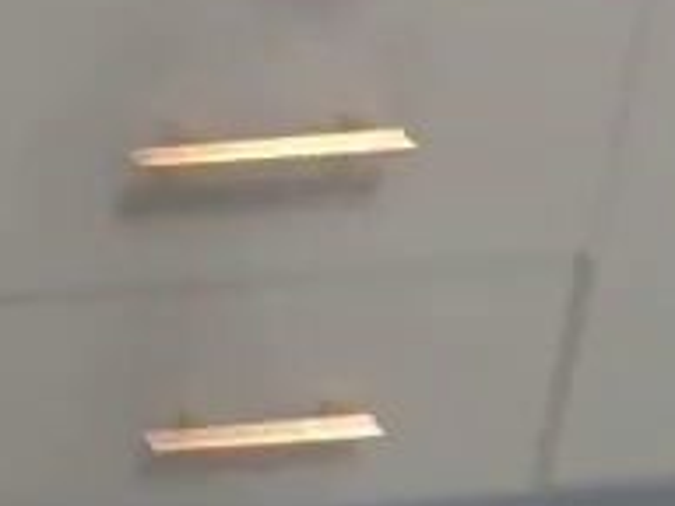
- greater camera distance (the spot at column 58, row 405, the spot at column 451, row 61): The spot at column 58, row 405
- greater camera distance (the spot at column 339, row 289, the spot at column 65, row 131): The spot at column 339, row 289
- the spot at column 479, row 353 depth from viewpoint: 81 cm
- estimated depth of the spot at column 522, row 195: 73 cm
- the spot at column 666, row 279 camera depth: 80 cm
